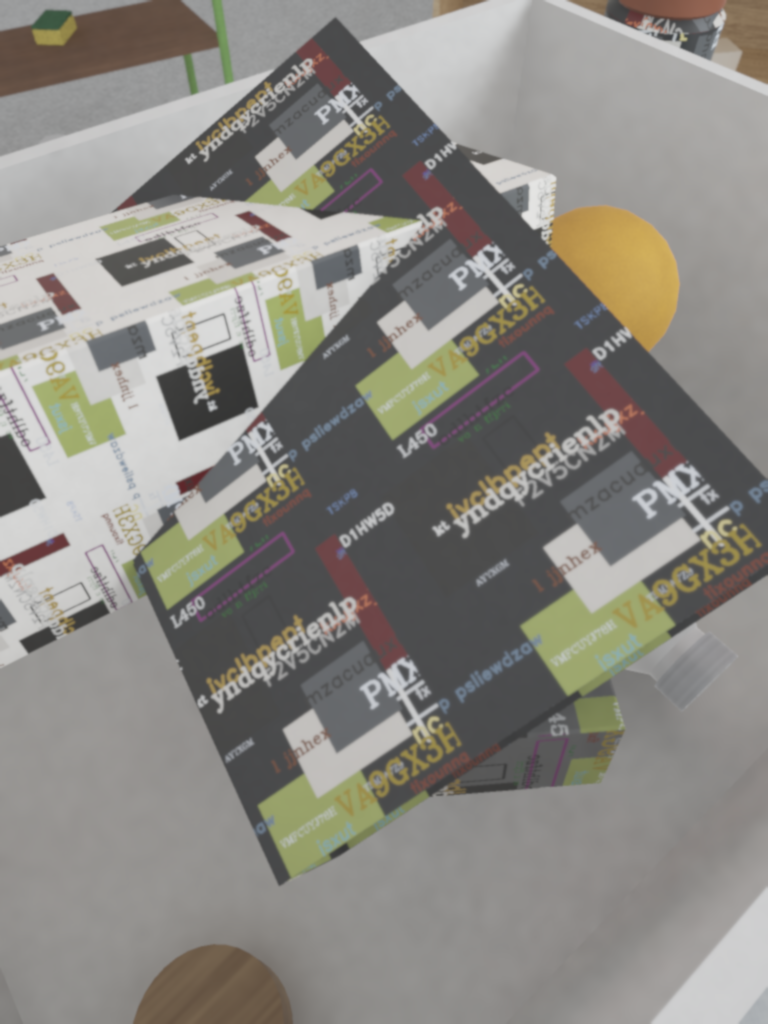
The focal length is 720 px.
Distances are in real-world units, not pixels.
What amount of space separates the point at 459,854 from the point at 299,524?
0.168 metres

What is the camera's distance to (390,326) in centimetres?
17.4

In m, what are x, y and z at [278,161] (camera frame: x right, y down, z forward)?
(-0.029, -0.097, 0.199)

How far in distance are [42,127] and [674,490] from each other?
2238mm

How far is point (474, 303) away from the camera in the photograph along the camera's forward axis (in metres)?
0.167

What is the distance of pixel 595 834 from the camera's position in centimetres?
27.4

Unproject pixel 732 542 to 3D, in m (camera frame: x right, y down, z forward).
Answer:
(0.066, 0.006, 0.136)

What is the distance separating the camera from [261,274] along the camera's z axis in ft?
0.537

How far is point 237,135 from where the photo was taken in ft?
0.677

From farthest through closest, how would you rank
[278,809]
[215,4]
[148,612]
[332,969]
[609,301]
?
[215,4], [148,612], [332,969], [609,301], [278,809]

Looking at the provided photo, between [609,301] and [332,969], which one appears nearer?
[609,301]

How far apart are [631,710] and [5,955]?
0.826ft

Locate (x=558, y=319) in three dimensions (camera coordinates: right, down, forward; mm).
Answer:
(39, -43, 159)

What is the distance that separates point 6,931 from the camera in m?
0.254

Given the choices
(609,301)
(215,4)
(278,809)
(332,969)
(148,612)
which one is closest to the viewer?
(278,809)

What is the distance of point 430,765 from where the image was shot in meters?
0.146

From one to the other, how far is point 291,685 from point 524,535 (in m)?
0.061

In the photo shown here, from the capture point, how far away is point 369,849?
0.888ft

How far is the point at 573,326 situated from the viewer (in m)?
0.158

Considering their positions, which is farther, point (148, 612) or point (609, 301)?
point (148, 612)

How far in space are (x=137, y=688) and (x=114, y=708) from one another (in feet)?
0.039

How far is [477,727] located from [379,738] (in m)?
0.021

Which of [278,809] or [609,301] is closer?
[278,809]
